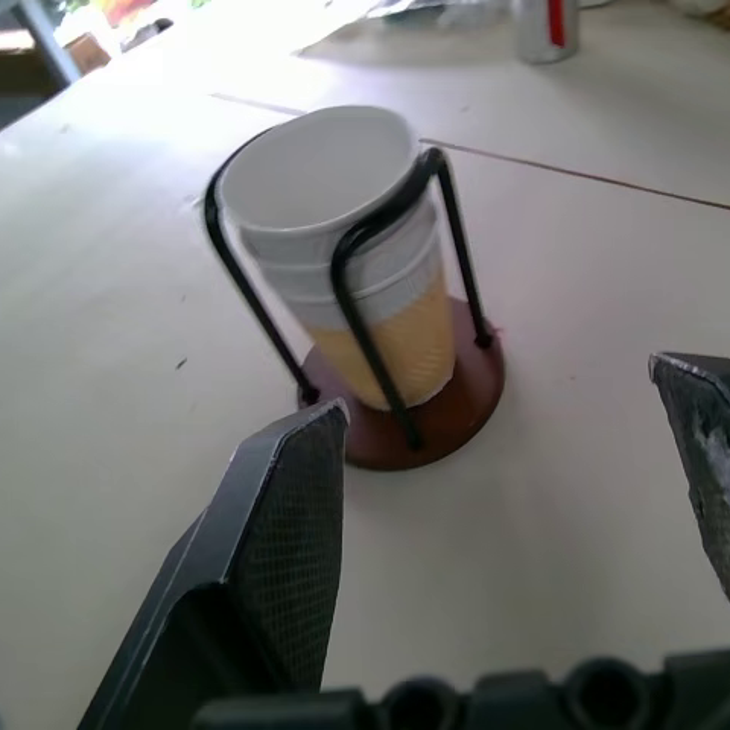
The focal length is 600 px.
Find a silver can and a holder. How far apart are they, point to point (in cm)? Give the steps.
Silver can: pixel (548, 23), depth ≈ 44.4 cm
Holder: pixel (432, 429), depth ≈ 25.8 cm
Difference across the image ≈ 29.4 cm
Depth difference = 44.4 − 25.8 = 18.6 cm
Distance = √(difference across the image² + depth difference²) = √(29.4² + 18.6²) = 34.8 cm
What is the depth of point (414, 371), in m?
0.249
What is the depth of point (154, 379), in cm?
30.4
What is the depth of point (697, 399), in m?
0.083
